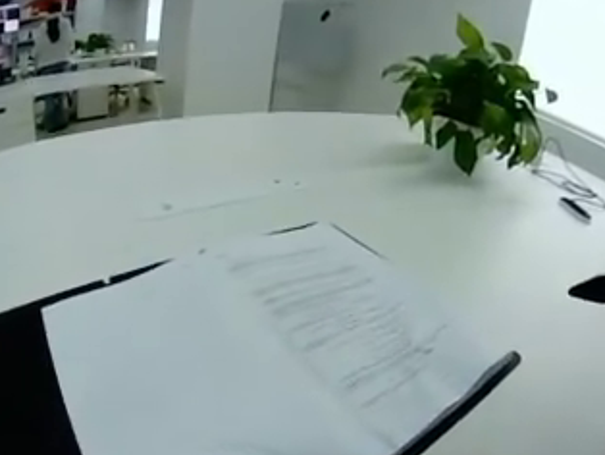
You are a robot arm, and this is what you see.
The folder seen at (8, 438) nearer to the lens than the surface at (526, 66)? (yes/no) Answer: yes
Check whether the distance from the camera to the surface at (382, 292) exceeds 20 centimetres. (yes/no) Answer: yes
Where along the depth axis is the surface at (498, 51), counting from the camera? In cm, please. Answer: 86.8 centimetres
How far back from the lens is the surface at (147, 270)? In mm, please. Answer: 415 millimetres
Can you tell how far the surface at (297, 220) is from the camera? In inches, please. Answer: 22.3 inches
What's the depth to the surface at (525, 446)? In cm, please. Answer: 25.8 centimetres
